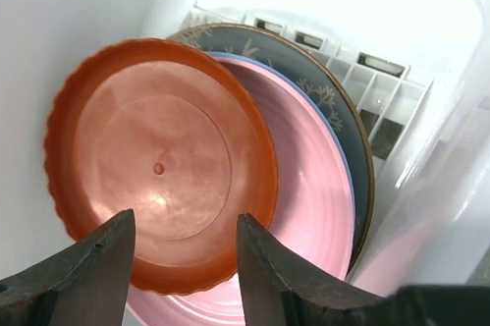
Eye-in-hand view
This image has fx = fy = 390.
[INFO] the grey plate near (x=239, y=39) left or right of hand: right
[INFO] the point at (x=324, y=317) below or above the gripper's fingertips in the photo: below
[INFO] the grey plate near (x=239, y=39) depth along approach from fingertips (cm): 14
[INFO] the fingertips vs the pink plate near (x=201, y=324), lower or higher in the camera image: higher
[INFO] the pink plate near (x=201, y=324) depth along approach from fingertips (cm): 1
